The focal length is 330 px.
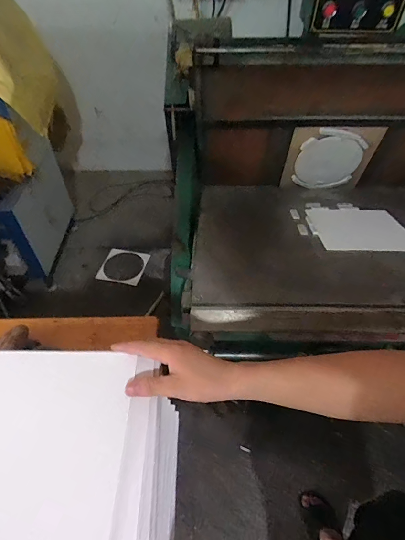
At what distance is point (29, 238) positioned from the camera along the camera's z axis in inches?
68.43

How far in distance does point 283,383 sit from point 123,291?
1662 mm

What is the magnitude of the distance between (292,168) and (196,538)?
1.39 metres

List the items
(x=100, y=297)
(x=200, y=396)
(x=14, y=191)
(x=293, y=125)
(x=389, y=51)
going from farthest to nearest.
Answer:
(x=100, y=297) > (x=14, y=191) > (x=293, y=125) > (x=389, y=51) > (x=200, y=396)

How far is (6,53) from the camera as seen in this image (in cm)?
140.1

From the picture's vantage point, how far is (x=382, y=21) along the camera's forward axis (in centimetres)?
75.6

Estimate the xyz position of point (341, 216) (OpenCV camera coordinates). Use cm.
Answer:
(46.4, -18.0, 111.9)

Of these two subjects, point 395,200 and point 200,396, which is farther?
point 395,200

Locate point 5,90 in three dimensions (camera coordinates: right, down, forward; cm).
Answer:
(-76.8, -69.9, 130.1)

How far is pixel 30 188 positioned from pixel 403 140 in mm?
1666

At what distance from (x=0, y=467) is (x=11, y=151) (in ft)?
5.17

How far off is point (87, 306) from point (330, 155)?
58.32 inches

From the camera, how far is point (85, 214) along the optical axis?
2.13 metres

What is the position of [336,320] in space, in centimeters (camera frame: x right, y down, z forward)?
(29.0, 11.0, 72.2)

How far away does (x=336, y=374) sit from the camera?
0.40m

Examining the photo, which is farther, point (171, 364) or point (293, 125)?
point (293, 125)

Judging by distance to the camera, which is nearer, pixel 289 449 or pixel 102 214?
pixel 289 449

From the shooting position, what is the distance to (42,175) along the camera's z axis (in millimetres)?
1744

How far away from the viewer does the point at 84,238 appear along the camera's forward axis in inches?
81.49

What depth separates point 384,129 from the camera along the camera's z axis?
113.3 cm

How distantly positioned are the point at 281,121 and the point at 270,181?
0.981 ft

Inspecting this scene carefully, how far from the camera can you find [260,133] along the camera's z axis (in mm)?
1185

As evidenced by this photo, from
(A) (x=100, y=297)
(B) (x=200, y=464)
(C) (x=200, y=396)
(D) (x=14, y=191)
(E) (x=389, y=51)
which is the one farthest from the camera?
(A) (x=100, y=297)
